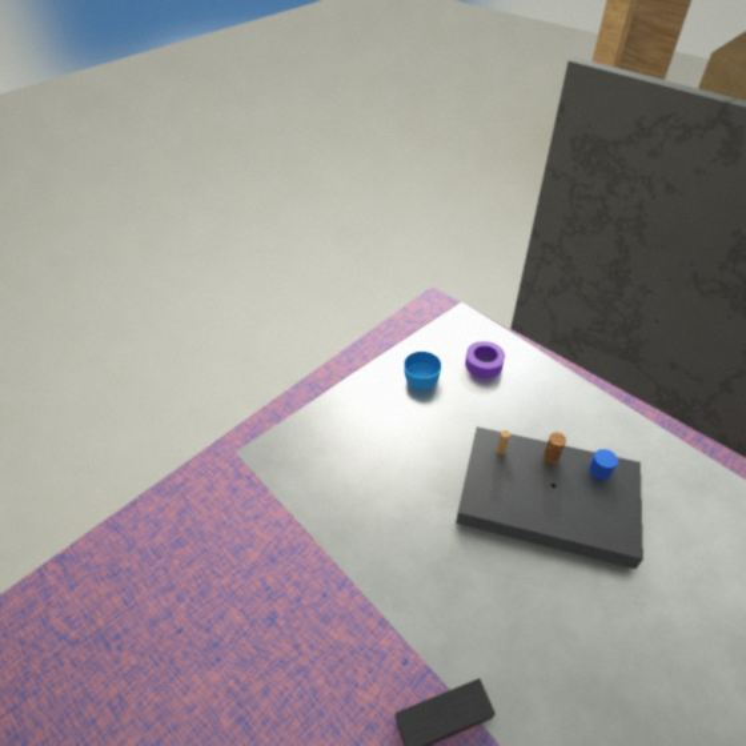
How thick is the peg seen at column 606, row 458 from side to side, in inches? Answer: 1.0in.
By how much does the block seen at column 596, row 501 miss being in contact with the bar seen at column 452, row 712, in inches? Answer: 5.8in.
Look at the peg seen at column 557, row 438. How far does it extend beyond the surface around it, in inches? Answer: 1.3in.
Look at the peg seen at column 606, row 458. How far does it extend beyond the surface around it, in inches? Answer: 0.9in.
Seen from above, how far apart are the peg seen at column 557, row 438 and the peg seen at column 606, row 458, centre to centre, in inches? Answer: 2.1in.
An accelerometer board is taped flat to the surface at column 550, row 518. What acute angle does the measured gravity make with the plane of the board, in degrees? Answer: 90°.
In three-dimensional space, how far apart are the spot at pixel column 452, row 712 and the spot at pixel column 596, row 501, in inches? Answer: 10.0in.
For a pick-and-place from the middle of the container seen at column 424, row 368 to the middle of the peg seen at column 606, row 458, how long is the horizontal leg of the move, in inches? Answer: 9.6in.
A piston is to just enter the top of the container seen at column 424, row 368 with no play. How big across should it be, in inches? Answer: 1.8in.
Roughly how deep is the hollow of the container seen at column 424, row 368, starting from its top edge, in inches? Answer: 0.7in.
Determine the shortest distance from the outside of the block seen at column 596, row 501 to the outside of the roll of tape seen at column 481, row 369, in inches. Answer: 3.9in.
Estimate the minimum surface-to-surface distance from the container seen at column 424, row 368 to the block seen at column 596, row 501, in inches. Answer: 3.5in.
